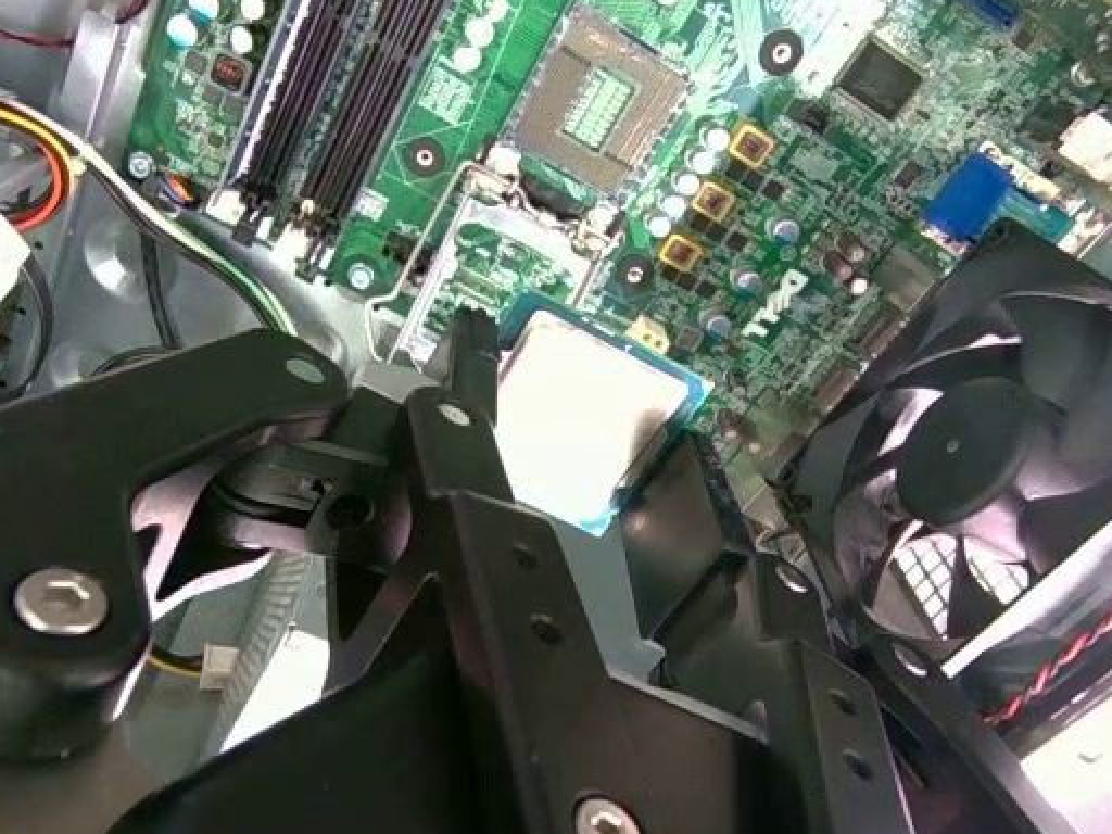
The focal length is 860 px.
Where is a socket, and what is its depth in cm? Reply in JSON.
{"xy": [602, 90], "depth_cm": 24.4}
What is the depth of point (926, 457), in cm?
20.5
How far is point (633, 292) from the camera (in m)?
0.280
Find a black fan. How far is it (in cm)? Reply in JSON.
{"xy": [989, 455], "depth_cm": 18.9}
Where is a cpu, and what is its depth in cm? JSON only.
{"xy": [589, 411], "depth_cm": 15.0}
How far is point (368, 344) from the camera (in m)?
0.299
